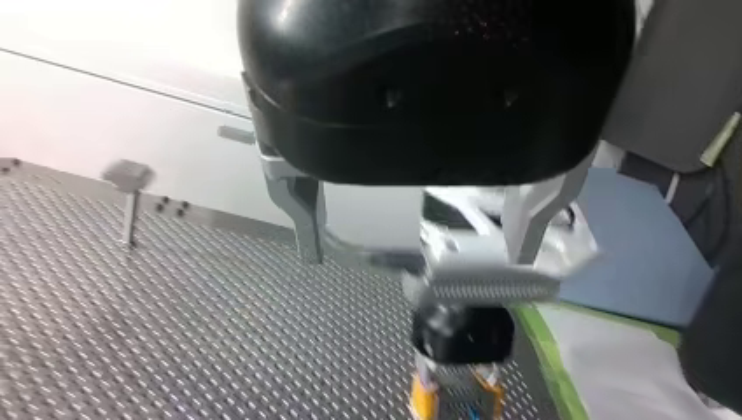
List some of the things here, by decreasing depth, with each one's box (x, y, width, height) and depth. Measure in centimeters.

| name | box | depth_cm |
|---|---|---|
| blue-gray panel | [560, 168, 152, 158] | 108.7 |
| white paper sheet | [539, 306, 179, 114] | 77.8 |

